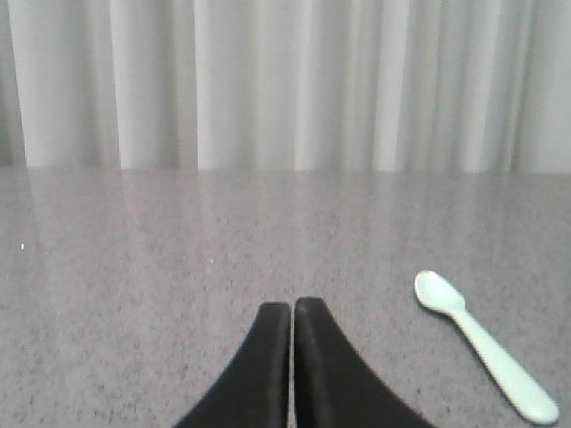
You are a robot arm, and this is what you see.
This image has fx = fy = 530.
Relative to the camera, point 388,348 sits at a depth of 355 millimeters.
Depth comparison of point 116,281 and point 284,414: the farther is point 116,281.
From the lens, point 207,169 is about 785 millimeters away.
The z-distance from the camera to point 341,403 is 77 millimeters.
In camera coordinates, point 478,41 has a depth of 732 millimeters.
In this image, the depth of point 43,43 is roughly 755 millimeters.
